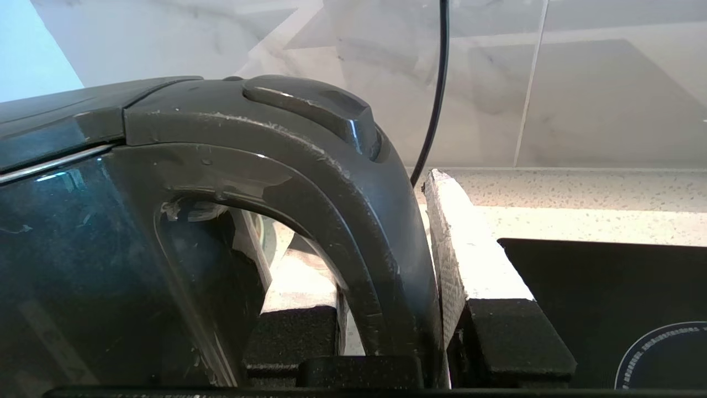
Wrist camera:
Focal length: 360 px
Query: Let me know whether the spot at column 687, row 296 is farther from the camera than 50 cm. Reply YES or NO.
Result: NO
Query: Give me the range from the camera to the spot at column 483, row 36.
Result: about 32 cm
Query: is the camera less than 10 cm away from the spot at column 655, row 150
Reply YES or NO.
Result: NO
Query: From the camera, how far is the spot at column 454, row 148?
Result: about 39 cm
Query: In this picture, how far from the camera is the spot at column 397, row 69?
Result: about 35 cm
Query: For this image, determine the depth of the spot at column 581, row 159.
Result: about 37 cm
